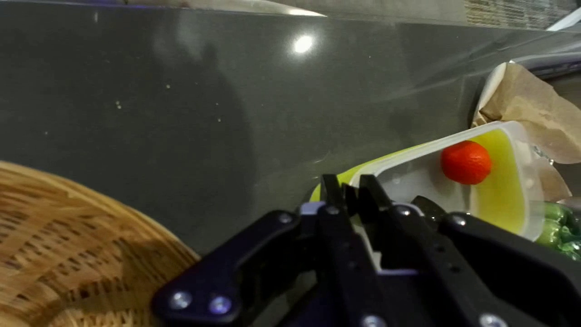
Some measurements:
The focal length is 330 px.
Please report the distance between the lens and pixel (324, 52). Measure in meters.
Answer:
Pixel (324, 52) sits about 0.279 meters away.
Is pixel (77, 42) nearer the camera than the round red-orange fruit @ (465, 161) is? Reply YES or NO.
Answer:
YES
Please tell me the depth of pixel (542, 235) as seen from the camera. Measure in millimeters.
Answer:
Maybe 353 millimeters.
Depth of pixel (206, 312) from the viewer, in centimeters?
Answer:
7.6 centimeters from the camera.
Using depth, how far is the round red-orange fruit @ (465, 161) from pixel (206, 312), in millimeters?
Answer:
The distance is about 309 millimeters.
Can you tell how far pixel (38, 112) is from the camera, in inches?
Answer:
The depth is 6.5 inches.
